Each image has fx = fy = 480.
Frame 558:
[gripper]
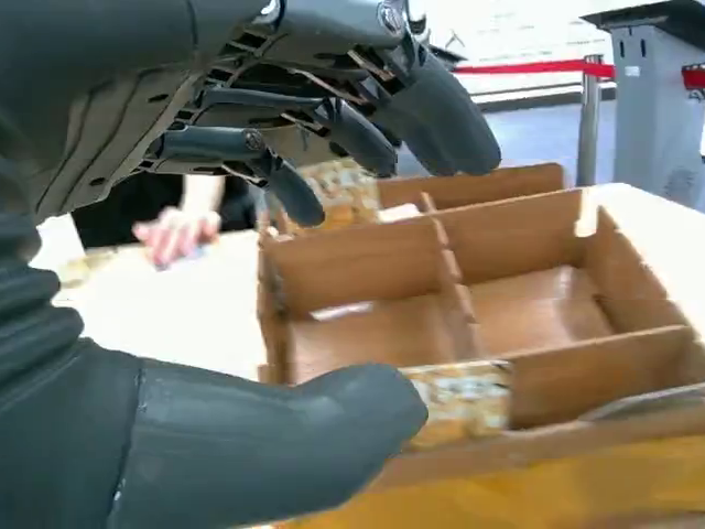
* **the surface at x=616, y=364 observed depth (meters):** 0.216
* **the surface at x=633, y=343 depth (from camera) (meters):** 0.212
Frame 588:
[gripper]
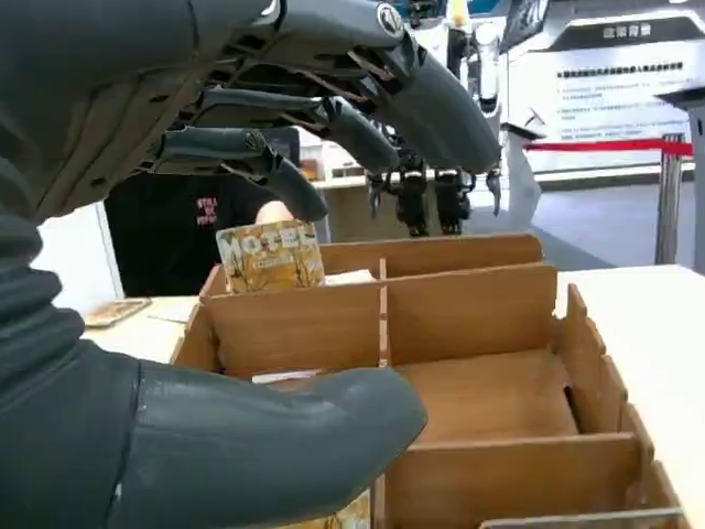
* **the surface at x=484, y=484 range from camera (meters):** 0.188
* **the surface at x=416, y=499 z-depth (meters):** 0.191
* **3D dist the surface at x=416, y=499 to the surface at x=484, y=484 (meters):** 0.028
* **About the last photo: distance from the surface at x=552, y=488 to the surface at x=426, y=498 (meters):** 0.051
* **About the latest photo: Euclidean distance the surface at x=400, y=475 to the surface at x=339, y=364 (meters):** 0.099
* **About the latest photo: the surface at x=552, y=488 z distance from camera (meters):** 0.188
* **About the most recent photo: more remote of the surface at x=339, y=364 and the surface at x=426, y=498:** surface at x=339, y=364
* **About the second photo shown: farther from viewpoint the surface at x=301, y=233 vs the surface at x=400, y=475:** surface at x=301, y=233
